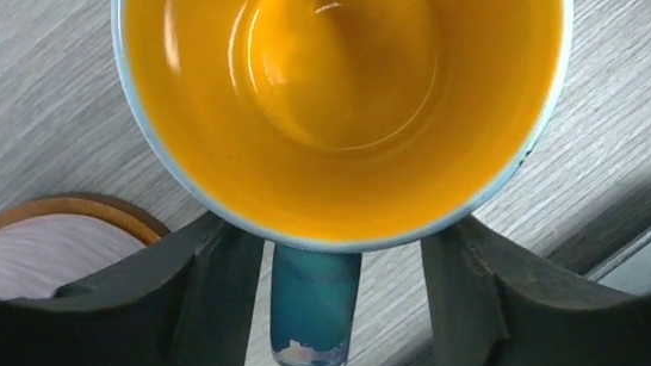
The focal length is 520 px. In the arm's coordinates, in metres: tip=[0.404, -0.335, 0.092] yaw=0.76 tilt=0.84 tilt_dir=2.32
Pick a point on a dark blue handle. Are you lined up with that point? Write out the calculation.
Dark blue handle: pixel (316, 308)
Going straight down, the gripper lands at: (340, 198)
Error right in the image ~ -0.004 m
Error up in the image ~ -0.018 m
Image right, in the arm's axes = (cos(yaw), sin(yaw)) = (cos(0.76), sin(0.76)) = (0.725, 0.689)
Image up, in the arm's axes = (-sin(yaw), cos(yaw)) = (-0.689, 0.725)
Move = error right * image right + error up * image up = -0.004 * (0.725, 0.689) + (-0.018) * (-0.689, 0.725) = (0.010, -0.016) m
New position = tip + move = (0.404, -0.335) + (0.010, -0.016) = (0.414, -0.351) m
Distance to move = sqrt(0.010**2 + (-0.016)**2) = 0.019 m
Lined up (within 0.02 m)? 0.019 < 0.02, so yes
